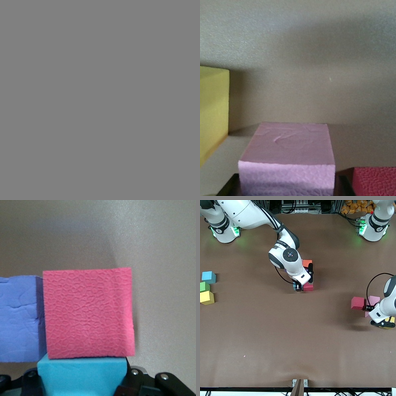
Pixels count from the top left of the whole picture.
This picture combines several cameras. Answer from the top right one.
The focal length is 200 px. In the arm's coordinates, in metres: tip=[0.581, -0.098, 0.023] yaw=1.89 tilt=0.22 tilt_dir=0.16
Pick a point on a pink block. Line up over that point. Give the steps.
Pink block: pixel (286, 192)
Where the gripper would land: (290, 187)
Gap right in the picture: about 0.002 m
Gap up in the picture: about 0.025 m (measured in the arm's xy plane; from this camera angle, the point appears below the landing spot)
Picture right, in the arm's axes = (cos(yaw), sin(yaw)) = (cos(1.89), sin(1.89)) = (-0.314, 0.949)
Picture up, in the arm's axes = (-sin(yaw), cos(yaw)) = (-0.949, -0.314)
Move = gap right * picture right + gap up * picture up = 0.002 * (-0.314, 0.949) + 0.025 * (-0.949, -0.314) = (-0.024, -0.006) m
Target = tip + move = (0.581, -0.098) + (-0.024, -0.006) = (0.557, -0.104) m
Distance to move = sqrt((-0.024)^2 + (-0.006)^2) = 0.025 m
Lined up before the move (within 0.02 m)? 0.025 >= 0.02, so no
